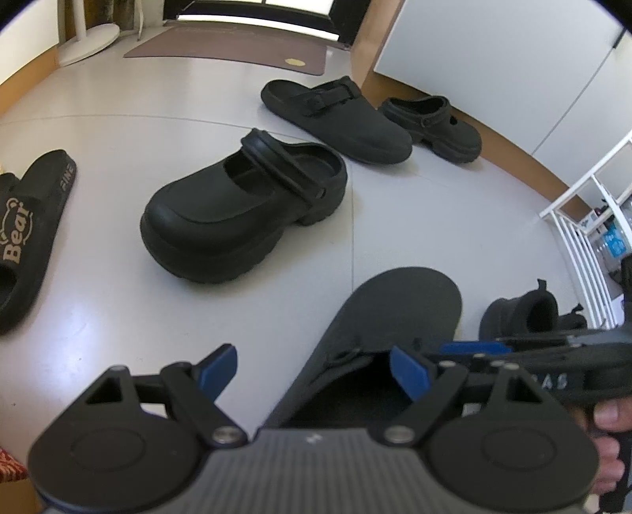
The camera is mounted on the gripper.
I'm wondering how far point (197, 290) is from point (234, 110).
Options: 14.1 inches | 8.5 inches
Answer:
14.1 inches
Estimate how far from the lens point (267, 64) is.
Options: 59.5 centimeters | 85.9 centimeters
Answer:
59.5 centimeters
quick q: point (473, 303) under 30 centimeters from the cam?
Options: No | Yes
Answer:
No
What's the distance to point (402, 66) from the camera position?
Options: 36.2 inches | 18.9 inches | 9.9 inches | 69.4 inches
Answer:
18.9 inches
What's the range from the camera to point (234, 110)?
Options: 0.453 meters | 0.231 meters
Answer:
0.453 meters
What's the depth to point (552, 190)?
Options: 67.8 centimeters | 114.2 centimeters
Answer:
67.8 centimeters
